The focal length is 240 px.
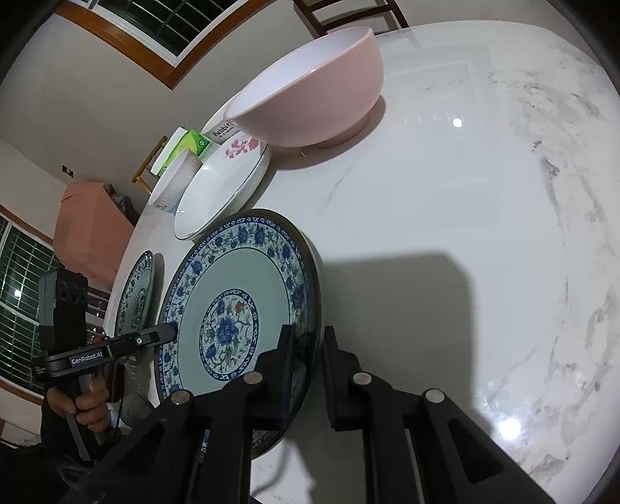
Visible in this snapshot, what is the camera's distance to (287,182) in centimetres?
21.3

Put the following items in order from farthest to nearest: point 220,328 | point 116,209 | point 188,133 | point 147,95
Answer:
point 116,209 > point 147,95 > point 188,133 > point 220,328

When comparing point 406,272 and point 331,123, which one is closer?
point 406,272

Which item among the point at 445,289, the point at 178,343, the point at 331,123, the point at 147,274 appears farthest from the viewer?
the point at 147,274

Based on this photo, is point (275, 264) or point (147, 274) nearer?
point (275, 264)

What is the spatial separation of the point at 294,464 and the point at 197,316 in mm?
150

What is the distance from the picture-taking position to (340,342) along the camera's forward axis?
0.12m

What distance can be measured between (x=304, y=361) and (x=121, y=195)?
2.74 meters

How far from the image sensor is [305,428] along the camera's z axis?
0.370 feet

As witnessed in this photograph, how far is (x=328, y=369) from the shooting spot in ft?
0.28

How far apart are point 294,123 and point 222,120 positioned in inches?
7.40

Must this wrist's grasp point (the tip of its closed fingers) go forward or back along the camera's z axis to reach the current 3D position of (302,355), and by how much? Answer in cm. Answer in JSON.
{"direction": "back", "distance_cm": 1.8}

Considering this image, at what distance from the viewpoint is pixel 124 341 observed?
0.16m

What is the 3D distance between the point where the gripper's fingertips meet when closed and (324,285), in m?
0.03

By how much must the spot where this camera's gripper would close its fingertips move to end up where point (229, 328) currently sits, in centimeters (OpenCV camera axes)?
(-5.8, 0.9, 4.0)

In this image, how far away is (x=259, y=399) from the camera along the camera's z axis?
7.0 centimetres

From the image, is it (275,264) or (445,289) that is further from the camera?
(275,264)

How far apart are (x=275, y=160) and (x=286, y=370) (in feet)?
0.74

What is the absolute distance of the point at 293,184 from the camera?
205 mm

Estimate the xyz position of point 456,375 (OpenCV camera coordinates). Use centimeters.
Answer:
(6.8, 4.9, 8.4)

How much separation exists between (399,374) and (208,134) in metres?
0.36

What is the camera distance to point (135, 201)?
6.521 feet

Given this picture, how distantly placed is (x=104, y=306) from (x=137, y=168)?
171.7 cm

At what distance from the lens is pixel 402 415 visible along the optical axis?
5.6 centimetres

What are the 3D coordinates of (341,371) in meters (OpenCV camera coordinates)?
(0.013, 0.039, 0.083)

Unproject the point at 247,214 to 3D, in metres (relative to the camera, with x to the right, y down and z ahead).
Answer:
(-0.047, -0.043, 0.184)

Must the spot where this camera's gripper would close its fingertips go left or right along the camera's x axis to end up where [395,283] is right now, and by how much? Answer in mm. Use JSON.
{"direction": "right", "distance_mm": 46}
